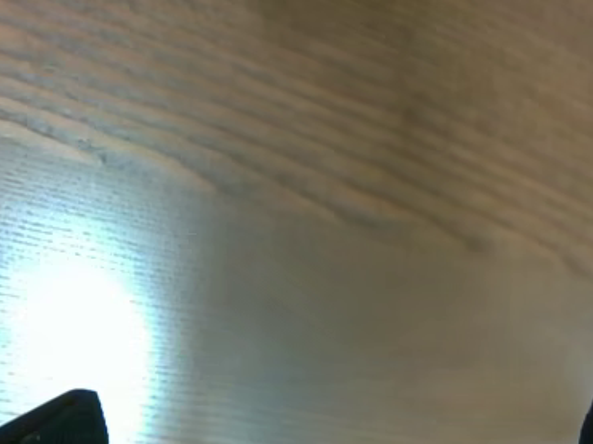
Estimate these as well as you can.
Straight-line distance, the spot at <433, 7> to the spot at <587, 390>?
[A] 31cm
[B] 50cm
[A] 31cm
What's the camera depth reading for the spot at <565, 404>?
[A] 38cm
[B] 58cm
[A] 38cm
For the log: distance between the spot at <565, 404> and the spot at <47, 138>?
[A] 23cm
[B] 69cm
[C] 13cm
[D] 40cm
[D] 40cm
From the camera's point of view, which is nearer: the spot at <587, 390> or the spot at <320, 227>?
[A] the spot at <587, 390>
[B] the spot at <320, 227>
[B] the spot at <320, 227>
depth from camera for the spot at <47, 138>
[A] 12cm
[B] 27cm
[B] 27cm
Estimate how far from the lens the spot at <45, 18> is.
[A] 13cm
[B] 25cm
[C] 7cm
[B] 25cm
